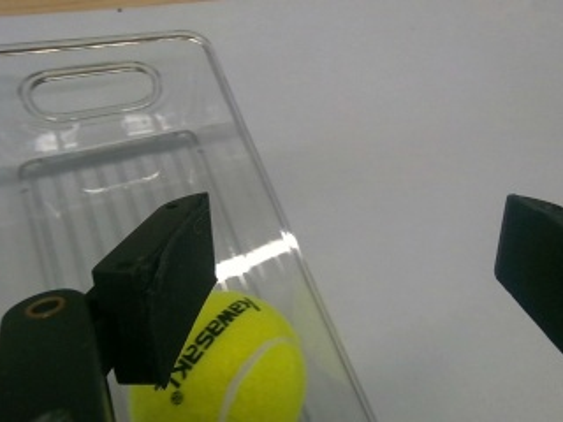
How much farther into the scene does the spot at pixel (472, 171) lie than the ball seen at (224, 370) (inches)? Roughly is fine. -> 6
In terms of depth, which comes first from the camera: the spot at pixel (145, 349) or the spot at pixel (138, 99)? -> spot at pixel (145, 349)
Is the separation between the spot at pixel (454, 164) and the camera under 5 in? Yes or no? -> no
